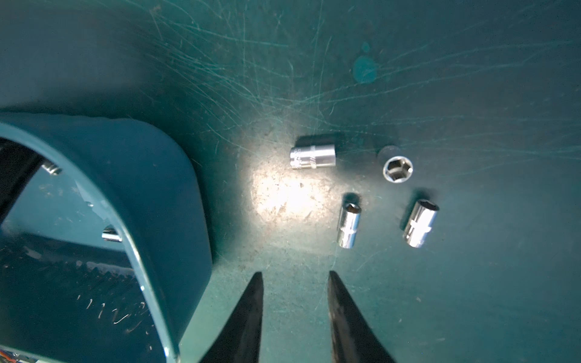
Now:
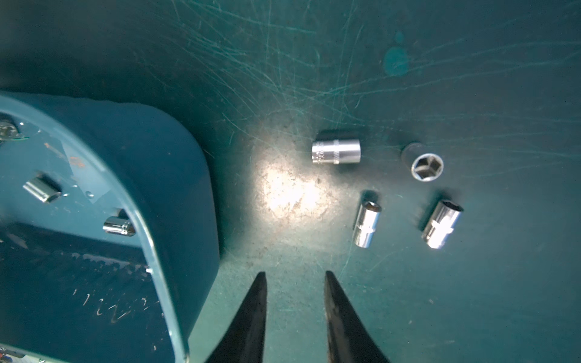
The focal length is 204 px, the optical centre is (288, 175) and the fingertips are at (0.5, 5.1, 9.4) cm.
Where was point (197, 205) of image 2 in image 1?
[185, 213]
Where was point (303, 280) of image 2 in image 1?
[294, 282]
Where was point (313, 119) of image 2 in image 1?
[291, 127]
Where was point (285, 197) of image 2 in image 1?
[270, 202]
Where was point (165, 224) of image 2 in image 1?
[150, 232]
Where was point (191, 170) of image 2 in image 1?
[178, 179]
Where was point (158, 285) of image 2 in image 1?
[144, 289]
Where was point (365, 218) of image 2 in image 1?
[347, 220]
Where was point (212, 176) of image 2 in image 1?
[200, 183]
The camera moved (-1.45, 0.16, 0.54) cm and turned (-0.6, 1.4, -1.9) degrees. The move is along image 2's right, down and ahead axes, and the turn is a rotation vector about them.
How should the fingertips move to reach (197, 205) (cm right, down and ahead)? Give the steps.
In image 1: (185, 213)
Lens distortion: small
Corrected for the turn = (185, 213) rotated by (0.6, -1.4, 1.9) degrees = (178, 208)
Shift in x = 178 - 197 = -19 px
Pixels from centre = 178 - 288 = -110 px
Depth = (focal length * move right - pixels from centre * move ahead) / shift = (204 * (-1.45) - (-110) * 0.54) / (-19) = (-295.8 - (-59.4)) / (-19) = -236.4 / (-19) = 12.4 cm
Right of the camera = (x - centre x) * depth / focal length = (197 - 288) * 12.4 / 204 = -5.5 cm
Down from the camera = (y - centre y) * depth / focal length = (205 - 175) * 12.4 / 204 = 1.8 cm
From the fingertips = (right, down, depth) - fingertips = (-5.5, 1.8, 12.4) - (0.5, 5.1, 9.4) = (-6.0, -3.3, 3.0) cm
Between the fingers? no
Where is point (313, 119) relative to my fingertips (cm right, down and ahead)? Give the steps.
In image 1: (291, 127)
Lens distortion: small
Corrected for the turn = (291, 127) rotated by (0.6, -1.4, 1.9) degrees = (288, 125)
Shift in x = 288 - 313 = -25 px
Pixels from centre = 288 - 288 = 0 px
Depth = (focal length * move right - pixels from centre * move ahead) / shift = (204 * (-1.45) - 0 * 0.54) / (-25) = (-295.8 - 0) / (-25) = -295.8 / (-25) = 11.8 cm
Right of the camera ≈ 1.4 cm
Down from the camera ≈ -3.0 cm
From the fingertips = (right, down, depth) - fingertips = (1.4, -3.0, 11.8) - (0.5, 5.1, 9.4) = (0.9, -8.1, 2.4) cm
Between the fingers? no
